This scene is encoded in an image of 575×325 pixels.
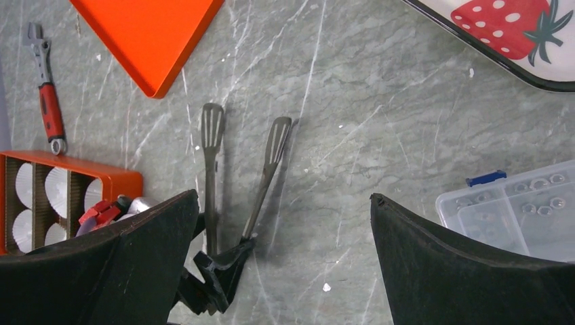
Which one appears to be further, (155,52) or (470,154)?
(155,52)

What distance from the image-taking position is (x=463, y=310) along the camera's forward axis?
0.220ft

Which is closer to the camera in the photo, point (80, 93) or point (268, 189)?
point (268, 189)

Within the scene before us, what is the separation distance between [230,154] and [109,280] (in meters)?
0.31

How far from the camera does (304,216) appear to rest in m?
0.34

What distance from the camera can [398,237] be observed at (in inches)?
4.24

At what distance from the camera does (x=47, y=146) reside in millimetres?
562

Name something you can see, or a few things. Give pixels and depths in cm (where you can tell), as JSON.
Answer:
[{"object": "orange box", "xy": [68, 158]}, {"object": "marble table", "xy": [380, 101], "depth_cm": 29.9}, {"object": "orange tray", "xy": [145, 34], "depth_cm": 43.6}]

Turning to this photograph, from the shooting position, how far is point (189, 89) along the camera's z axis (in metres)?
0.41

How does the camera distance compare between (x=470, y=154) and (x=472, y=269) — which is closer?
(x=472, y=269)

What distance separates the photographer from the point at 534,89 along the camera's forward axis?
24.6cm

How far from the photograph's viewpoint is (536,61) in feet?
0.79

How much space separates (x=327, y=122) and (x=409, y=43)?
112mm

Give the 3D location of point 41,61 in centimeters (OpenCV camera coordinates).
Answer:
(-46.7, -18.5, 54.0)

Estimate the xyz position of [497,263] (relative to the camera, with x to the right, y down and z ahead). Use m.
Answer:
(0.044, 0.022, 0.062)

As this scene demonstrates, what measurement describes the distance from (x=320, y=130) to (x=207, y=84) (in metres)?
0.17

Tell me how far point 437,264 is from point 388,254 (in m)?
0.04

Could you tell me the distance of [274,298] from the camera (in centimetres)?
36.3
